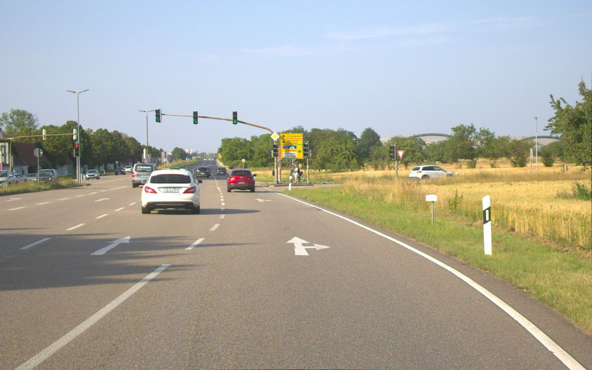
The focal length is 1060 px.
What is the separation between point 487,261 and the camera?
16277 mm

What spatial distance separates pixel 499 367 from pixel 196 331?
2992 mm

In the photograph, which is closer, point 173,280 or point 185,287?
point 185,287

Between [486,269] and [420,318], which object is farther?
[486,269]

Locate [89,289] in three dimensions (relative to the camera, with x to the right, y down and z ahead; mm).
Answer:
(-2527, 1331, 13073)

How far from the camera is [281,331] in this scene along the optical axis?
383 inches

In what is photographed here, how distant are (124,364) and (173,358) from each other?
47 cm

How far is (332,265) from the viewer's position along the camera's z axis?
1639cm

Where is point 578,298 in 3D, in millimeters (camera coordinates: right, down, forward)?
(3263, 1336, 12096)

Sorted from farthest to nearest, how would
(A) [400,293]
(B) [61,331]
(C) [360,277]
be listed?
(C) [360,277] → (A) [400,293] → (B) [61,331]

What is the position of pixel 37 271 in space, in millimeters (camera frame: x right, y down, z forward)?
(-3699, 1285, 15225)

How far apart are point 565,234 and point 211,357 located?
1485cm

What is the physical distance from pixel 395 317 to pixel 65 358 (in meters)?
3.71

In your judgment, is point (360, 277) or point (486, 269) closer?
point (360, 277)

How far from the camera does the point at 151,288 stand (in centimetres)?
1327

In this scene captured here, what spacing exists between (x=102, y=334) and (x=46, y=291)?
3375 millimetres

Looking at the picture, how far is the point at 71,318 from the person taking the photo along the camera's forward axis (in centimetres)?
1058

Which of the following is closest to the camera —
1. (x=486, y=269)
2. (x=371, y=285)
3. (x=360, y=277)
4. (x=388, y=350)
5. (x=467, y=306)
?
(x=388, y=350)

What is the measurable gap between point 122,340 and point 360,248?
35.9 feet

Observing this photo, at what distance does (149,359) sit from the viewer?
8.45m

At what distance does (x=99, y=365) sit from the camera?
8.13m

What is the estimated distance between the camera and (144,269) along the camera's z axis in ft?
51.4

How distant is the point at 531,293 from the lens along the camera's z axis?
13153 millimetres
